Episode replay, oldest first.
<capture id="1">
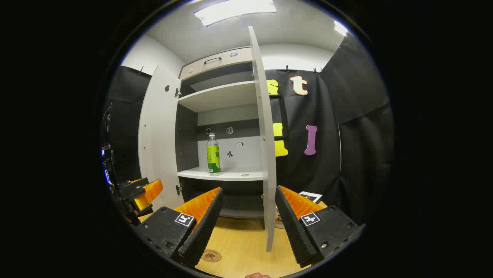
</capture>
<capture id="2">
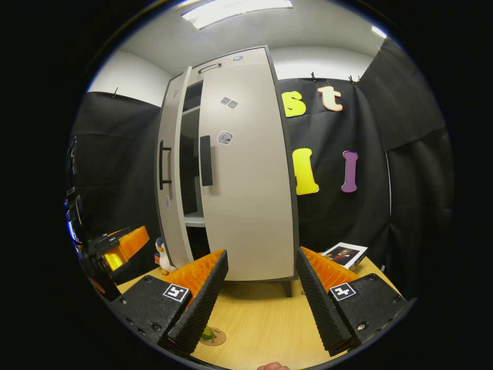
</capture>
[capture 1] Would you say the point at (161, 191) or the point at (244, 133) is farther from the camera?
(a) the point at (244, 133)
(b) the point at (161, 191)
(a)

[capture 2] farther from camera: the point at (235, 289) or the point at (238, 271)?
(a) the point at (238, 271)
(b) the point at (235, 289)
(b)

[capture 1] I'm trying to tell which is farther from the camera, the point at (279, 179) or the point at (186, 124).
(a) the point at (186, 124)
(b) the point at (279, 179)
(b)

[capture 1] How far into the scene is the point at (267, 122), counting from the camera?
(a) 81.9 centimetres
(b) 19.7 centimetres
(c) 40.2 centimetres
(b)

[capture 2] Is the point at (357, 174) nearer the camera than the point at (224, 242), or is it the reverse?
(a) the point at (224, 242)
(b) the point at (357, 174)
(a)

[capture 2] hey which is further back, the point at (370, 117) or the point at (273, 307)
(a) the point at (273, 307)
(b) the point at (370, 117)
(b)

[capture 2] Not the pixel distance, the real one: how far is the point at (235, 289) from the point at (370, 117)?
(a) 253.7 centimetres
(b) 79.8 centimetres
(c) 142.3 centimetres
(c)

